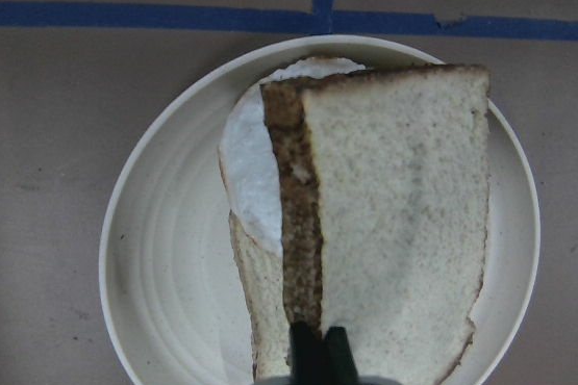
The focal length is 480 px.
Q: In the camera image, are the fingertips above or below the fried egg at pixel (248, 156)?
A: Below
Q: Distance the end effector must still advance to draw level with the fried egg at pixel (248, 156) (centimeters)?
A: 4 cm
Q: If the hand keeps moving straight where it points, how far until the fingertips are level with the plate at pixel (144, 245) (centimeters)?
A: 6 cm
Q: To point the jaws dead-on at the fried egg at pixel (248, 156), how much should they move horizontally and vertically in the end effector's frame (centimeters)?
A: Left by 3 cm, up by 6 cm
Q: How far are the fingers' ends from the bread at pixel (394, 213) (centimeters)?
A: 5 cm
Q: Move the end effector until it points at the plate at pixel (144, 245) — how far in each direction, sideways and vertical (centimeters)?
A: Left by 7 cm, up by 2 cm
